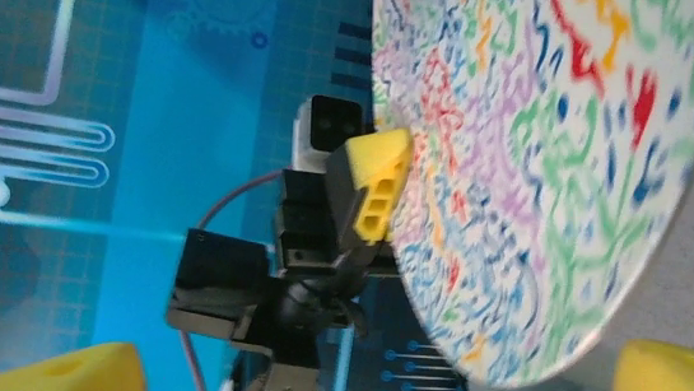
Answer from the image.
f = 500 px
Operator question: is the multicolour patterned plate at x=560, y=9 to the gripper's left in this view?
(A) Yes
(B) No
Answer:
(B)
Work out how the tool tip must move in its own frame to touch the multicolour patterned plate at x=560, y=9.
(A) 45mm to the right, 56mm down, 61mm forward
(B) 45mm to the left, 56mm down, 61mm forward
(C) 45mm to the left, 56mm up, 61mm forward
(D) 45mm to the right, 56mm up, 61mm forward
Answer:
(D)
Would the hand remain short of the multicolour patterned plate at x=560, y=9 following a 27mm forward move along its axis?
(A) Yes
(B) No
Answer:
(A)
